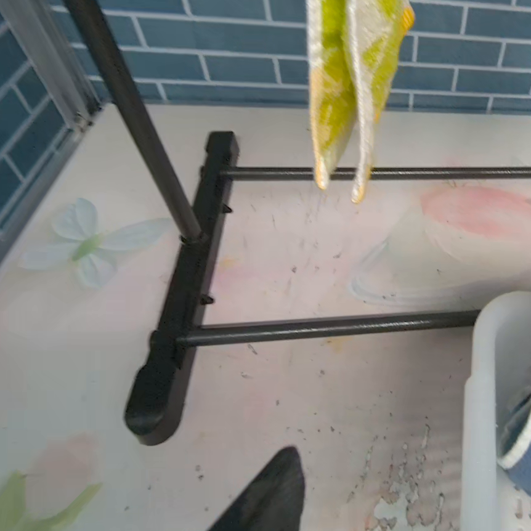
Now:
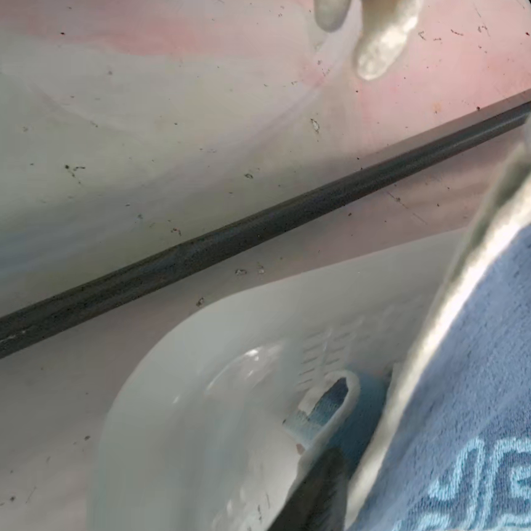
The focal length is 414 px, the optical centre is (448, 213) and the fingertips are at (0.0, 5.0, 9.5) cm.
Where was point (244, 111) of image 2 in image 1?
[514, 263]
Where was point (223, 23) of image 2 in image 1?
[511, 225]
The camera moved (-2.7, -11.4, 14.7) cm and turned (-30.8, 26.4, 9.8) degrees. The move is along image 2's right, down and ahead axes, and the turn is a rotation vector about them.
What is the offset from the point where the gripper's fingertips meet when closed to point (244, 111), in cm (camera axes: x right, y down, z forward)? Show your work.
In image 1: (514, 263)
Lens distortion: small, but non-square pixels can throw off triangulation
Estimated depth ≈ 21.6 cm
Right of the camera ≈ -10.6 cm
Down from the camera ≈ -5.0 cm
From the fingertips = (right, down, depth) − fingertips = (-10.6, -5.0, 21.6) − (0.0, 5.0, 9.5) = (-10.6, -10.0, 12.1) cm
Between the fingers? no
